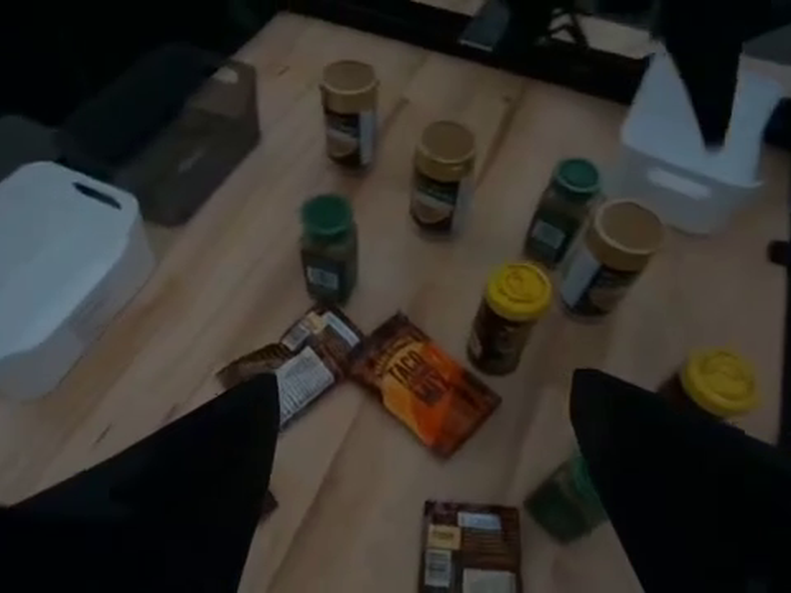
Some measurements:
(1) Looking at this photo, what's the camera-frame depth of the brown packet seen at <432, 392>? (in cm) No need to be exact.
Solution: 45
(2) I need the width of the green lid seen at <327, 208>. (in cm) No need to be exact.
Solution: 4
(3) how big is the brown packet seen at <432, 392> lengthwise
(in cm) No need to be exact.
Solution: 12
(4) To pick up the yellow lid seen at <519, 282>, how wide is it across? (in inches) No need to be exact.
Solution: 2
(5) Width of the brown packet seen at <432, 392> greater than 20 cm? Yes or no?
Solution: No
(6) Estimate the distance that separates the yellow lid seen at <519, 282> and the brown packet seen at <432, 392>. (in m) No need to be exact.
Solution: 0.12
